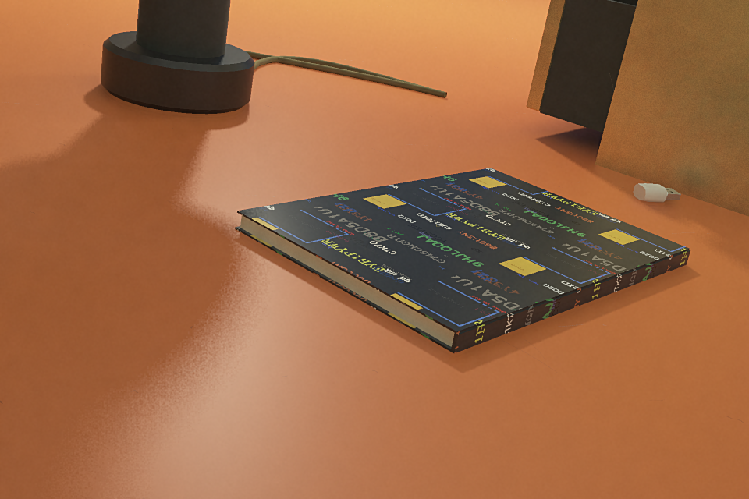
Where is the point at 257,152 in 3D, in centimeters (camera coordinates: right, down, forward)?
(-7.4, -6.1, 60.7)

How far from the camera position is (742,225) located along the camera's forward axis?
636mm

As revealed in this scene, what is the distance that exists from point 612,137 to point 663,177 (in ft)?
0.156

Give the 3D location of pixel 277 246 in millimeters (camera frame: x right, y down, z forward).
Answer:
(-47, -1, 464)

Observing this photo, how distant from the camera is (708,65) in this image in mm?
656

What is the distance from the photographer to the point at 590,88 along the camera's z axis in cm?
74.2

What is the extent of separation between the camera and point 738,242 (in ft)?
1.973

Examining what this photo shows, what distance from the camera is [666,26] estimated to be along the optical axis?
26.29 inches

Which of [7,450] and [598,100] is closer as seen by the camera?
[7,450]

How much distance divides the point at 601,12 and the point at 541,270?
329 millimetres

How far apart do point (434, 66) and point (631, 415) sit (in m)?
0.658

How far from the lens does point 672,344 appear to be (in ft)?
1.445

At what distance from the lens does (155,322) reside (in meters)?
0.377

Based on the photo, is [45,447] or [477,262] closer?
[45,447]

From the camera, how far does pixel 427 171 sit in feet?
2.072

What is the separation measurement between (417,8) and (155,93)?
2.576 feet
